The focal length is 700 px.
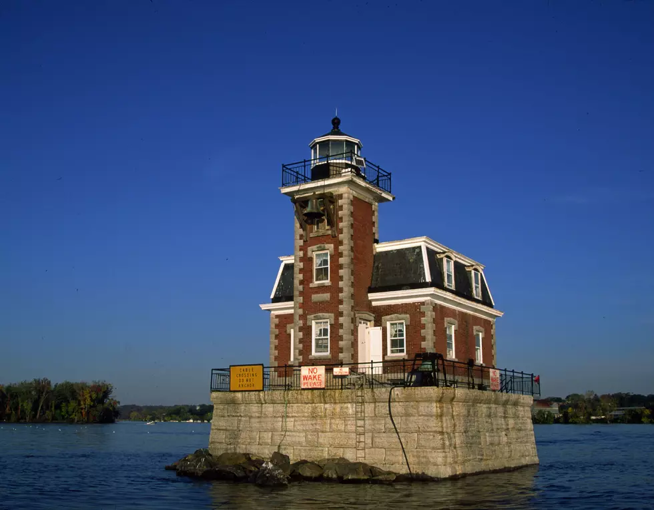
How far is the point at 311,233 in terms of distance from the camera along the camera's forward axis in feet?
117

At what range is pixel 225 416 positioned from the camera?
32.9 m

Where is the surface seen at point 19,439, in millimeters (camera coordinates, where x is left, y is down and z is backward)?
(30016, 18023, -68250)

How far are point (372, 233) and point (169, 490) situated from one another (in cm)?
1663

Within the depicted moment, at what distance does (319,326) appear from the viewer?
34.5 m

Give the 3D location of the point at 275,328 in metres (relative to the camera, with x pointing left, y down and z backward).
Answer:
(2.81, 4.03, -38.50)

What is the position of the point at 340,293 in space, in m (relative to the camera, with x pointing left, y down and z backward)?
(-0.66, 1.86, -33.91)

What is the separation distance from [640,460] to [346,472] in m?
24.0

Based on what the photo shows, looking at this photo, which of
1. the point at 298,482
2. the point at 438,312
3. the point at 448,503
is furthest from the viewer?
the point at 438,312

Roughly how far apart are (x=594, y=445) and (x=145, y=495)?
44512 millimetres

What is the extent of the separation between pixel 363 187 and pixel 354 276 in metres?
4.68

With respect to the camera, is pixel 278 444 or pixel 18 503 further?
pixel 278 444

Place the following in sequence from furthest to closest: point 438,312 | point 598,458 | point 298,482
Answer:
point 598,458, point 438,312, point 298,482

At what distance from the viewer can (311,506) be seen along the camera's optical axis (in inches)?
892

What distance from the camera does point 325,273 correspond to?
34.9m

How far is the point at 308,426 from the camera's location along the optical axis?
99.2 ft

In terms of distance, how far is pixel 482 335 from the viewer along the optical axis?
3928 cm

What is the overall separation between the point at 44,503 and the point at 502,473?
62.8 ft

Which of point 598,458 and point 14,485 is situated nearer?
point 14,485

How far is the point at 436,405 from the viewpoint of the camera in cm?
2717

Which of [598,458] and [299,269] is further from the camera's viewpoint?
[598,458]

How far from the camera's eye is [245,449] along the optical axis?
3200cm

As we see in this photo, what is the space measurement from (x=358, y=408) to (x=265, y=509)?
7.49 m
